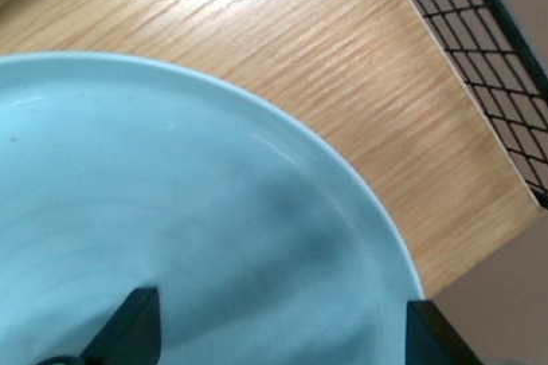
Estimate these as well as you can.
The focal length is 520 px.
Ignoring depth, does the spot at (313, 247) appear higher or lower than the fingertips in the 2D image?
higher
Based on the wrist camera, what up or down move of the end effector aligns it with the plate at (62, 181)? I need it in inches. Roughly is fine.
up 2
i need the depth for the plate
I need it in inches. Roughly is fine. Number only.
5
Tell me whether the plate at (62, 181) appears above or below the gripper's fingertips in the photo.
above
